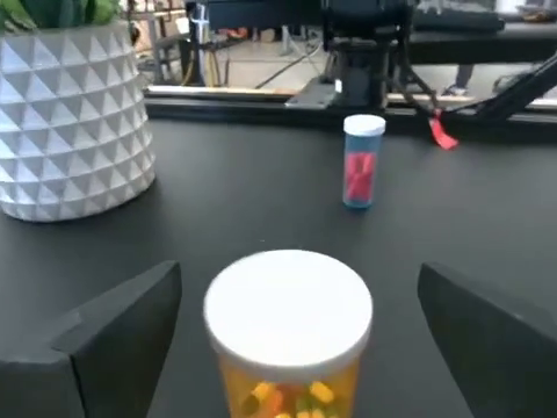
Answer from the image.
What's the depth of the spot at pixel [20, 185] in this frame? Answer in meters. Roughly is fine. around 0.25 meters
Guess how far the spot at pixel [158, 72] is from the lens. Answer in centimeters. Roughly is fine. around 400 centimeters
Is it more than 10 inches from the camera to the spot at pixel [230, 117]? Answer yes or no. yes
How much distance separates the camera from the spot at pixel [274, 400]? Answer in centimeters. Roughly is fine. around 9 centimeters
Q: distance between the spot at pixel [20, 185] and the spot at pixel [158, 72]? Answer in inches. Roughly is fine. around 164 inches
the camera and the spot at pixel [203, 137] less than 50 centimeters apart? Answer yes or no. yes
